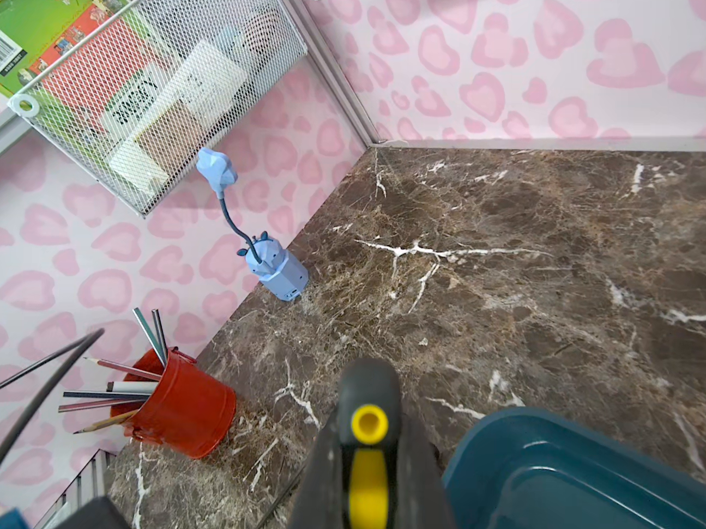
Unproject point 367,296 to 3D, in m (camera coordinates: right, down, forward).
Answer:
(0.020, 0.038, 0.497)

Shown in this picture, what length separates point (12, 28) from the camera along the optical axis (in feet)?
1.309

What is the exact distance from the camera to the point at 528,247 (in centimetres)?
40.2

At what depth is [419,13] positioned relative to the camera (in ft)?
1.614

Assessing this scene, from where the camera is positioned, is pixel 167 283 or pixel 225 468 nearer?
pixel 225 468

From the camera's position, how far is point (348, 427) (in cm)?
7.6

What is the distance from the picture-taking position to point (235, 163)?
0.647 meters

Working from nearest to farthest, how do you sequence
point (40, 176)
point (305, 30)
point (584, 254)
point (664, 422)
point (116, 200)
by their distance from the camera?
point (664, 422)
point (584, 254)
point (40, 176)
point (116, 200)
point (305, 30)

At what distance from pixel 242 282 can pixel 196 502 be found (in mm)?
352

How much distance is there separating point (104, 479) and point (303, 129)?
0.635m

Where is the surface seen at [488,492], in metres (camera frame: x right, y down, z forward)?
(0.097, 0.152, 0.274)

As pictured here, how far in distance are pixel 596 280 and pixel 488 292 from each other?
99 millimetres

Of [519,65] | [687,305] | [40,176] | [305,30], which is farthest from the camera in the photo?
[305,30]

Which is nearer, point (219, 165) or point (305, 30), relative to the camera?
point (219, 165)

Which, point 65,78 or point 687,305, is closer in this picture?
point 687,305

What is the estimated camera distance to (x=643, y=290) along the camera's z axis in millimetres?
315

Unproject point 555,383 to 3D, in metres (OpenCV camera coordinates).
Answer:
(0.169, 0.091, 0.311)

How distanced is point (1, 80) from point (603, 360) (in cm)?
67.7

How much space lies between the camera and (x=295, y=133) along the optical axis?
0.698 m

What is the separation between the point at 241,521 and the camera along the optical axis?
401mm

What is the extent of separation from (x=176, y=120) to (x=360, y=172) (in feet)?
1.121

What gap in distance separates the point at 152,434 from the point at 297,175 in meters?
0.469

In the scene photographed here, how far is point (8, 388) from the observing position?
53.8 cm
